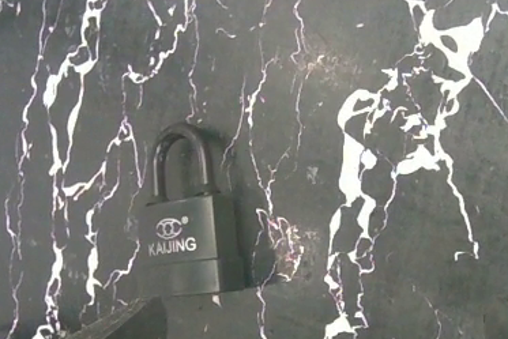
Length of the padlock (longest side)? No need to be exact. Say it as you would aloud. nine centimetres
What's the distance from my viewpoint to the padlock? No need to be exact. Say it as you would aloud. twenty-eight centimetres
